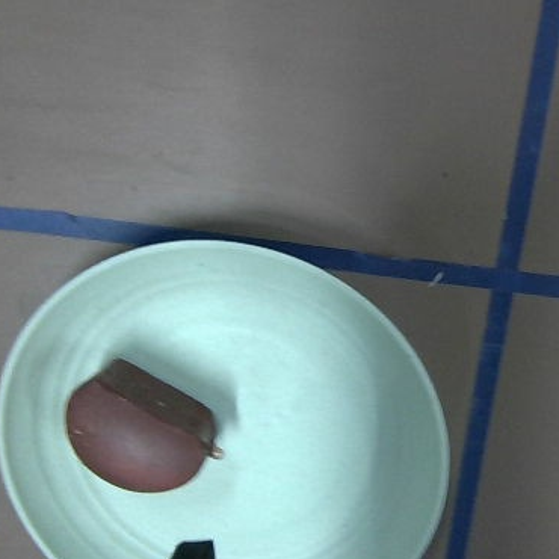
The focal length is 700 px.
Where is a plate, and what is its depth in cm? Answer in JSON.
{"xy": [318, 506], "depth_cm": 34.0}
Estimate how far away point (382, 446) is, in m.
0.33
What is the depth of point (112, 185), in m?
0.30
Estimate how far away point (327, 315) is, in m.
0.31
